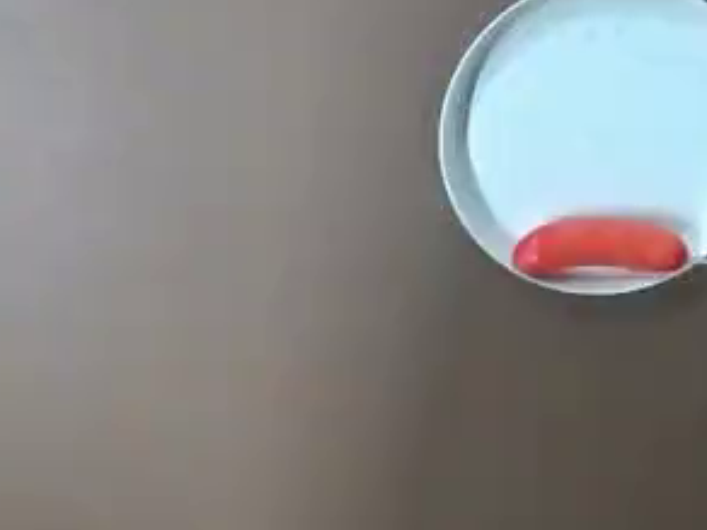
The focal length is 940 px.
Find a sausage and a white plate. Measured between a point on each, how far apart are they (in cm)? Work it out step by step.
Sausage: pixel (577, 243), depth ~ 54.4 cm
White plate: pixel (611, 98), depth ~ 53.4 cm
Offset across the image ~ 8.5 cm
Depth offset = 54.4 - 53.4 = 1.0 cm
Straight-line distance = sqrt(offset across the image**2 + depth offset**2) = sqrt(8.5**2 + 1.0**2) = 8.6 cm
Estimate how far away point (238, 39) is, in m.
0.559
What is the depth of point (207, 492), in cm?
65.5
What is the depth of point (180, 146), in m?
0.584
